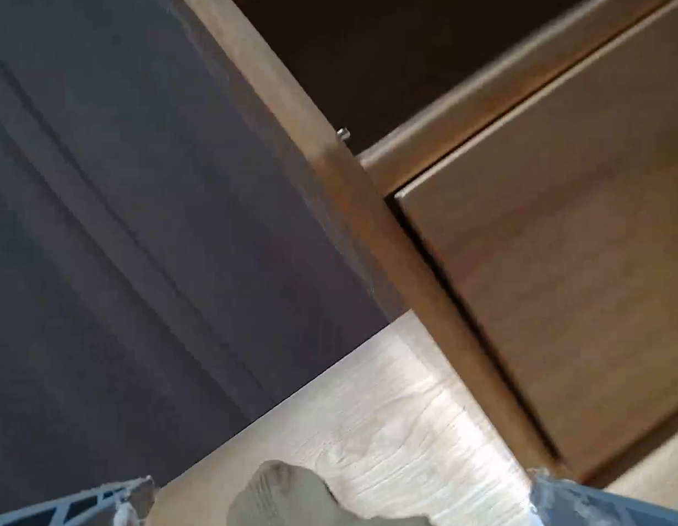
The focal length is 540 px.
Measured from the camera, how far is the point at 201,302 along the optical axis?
106.2 centimetres

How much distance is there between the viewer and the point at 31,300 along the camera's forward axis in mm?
1017

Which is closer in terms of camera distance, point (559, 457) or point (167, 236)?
point (559, 457)

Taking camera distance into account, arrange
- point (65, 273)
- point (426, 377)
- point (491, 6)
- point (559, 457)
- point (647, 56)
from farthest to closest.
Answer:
point (65, 273) > point (491, 6) > point (426, 377) > point (559, 457) > point (647, 56)

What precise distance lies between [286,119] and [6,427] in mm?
1128

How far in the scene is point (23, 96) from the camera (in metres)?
0.994

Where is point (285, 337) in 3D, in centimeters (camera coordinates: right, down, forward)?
(-11.1, 14.6, 108.8)

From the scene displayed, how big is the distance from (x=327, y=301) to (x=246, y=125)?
0.375 meters

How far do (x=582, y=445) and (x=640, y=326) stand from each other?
0.054 m

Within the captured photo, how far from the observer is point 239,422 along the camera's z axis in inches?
42.79

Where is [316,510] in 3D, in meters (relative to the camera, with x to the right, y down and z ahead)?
(-0.015, 0.156, 0.323)

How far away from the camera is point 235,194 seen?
1057 mm

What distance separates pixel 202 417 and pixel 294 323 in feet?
0.898

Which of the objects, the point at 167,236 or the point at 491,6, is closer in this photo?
the point at 491,6

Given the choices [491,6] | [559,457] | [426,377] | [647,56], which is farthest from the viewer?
[491,6]

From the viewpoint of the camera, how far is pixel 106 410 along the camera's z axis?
1049 millimetres

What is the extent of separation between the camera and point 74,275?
40.36 inches

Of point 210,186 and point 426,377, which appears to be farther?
point 210,186

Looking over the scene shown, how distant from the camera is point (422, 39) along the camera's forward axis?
53.5 cm

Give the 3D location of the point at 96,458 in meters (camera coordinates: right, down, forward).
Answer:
(-0.509, 0.395, 1.051)

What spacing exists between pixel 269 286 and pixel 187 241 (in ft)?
0.594

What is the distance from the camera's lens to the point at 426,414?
35.7 cm

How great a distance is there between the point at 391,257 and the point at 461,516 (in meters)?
0.147
